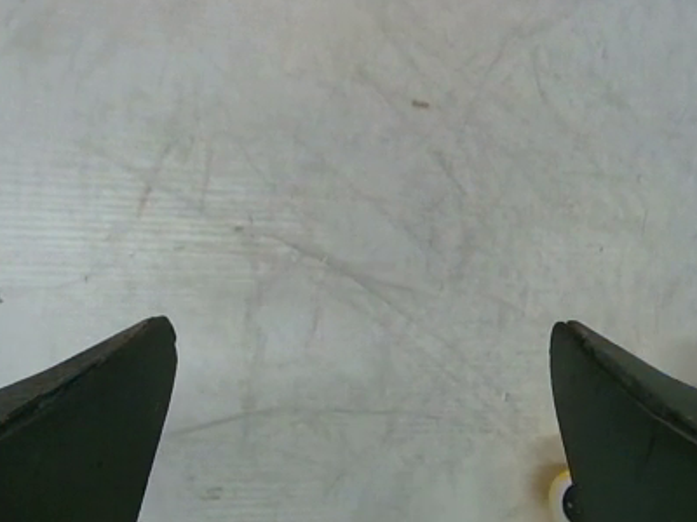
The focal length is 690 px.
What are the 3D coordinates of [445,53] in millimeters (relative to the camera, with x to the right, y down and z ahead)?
(56, -119, 387)

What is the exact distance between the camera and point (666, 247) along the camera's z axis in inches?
16.29

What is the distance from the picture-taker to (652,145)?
1.369 feet

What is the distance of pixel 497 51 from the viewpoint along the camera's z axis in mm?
395

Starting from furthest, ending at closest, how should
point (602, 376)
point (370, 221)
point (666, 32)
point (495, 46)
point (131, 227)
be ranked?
point (666, 32) → point (495, 46) → point (370, 221) → point (131, 227) → point (602, 376)

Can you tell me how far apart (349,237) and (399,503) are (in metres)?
0.143

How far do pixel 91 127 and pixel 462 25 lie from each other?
210 mm

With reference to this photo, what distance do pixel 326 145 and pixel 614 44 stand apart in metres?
0.198

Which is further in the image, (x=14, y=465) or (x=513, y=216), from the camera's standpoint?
(x=513, y=216)

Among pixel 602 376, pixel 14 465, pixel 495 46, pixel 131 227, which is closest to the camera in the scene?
pixel 14 465

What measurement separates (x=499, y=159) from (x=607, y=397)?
0.974ft

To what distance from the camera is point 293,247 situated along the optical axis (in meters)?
0.357

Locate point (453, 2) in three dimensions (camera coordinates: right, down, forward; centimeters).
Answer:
(6.1, -15.0, 39.1)

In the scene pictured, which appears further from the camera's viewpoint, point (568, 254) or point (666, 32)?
point (666, 32)

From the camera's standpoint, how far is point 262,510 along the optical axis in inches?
13.50

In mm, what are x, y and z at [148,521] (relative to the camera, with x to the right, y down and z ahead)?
(-94, 123, 330)

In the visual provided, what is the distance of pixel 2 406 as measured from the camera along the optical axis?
9.8cm

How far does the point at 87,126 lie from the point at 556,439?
300mm

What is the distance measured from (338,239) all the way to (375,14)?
128mm

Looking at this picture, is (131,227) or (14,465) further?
(131,227)

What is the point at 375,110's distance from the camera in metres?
0.374

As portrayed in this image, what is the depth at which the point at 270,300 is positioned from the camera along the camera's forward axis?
0.352m

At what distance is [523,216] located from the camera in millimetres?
391
